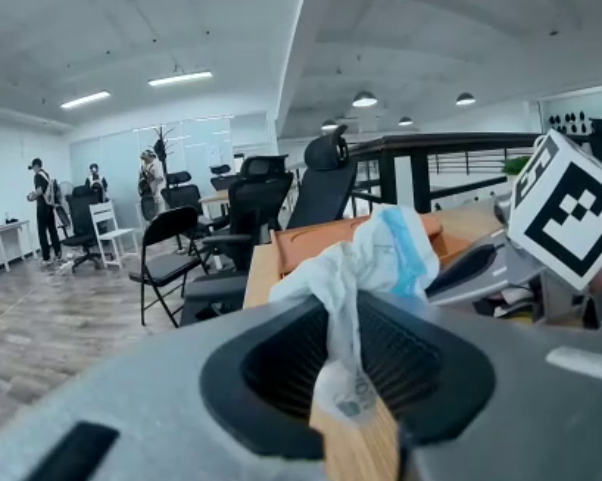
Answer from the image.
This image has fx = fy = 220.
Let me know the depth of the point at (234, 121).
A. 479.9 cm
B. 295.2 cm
A. 479.9 cm
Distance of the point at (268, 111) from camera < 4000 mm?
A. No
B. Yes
A. No
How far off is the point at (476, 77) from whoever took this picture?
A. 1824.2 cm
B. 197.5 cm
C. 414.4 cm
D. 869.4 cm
C. 414.4 cm
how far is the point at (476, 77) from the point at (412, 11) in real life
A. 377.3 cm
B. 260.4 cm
A. 377.3 cm
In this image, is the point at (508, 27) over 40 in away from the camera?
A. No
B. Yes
B. Yes
